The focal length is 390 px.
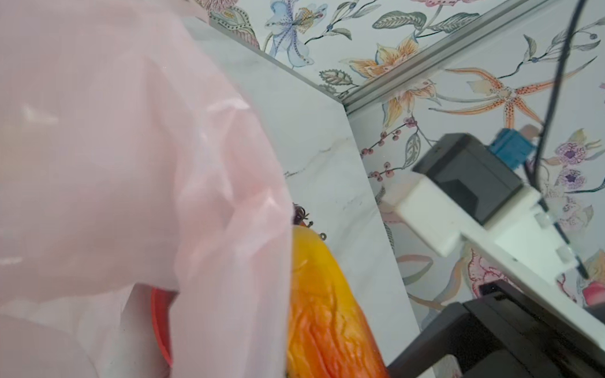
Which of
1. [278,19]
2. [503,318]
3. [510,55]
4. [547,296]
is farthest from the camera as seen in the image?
[510,55]

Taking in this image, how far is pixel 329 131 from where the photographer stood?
0.774m

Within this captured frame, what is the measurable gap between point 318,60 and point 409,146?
25.7cm

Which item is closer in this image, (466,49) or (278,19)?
(278,19)

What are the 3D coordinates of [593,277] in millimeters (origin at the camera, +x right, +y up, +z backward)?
(427, -116, -719)

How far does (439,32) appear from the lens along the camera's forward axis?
0.833 metres

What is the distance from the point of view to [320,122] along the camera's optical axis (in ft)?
2.469

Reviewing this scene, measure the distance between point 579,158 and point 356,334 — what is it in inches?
27.73

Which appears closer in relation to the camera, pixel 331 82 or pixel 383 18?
pixel 383 18

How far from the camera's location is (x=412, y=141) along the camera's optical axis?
884mm

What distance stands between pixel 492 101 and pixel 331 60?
0.308 meters

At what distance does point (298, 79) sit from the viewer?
2.444ft

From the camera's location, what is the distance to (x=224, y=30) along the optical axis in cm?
63.7

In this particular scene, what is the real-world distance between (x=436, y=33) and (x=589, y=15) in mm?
231

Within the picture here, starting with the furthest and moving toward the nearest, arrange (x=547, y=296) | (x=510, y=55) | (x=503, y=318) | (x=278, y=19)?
(x=510, y=55)
(x=278, y=19)
(x=503, y=318)
(x=547, y=296)

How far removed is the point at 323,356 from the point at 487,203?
9.0cm

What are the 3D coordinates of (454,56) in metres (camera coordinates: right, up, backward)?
(0.303, 0.262, -0.859)

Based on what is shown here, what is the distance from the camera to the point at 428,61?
0.873 m

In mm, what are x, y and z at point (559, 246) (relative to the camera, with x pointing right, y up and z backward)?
(107, -21, -200)

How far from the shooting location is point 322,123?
2.509 ft

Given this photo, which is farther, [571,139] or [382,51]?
[382,51]

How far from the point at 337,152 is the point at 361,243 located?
162 mm

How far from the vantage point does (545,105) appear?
2.538ft
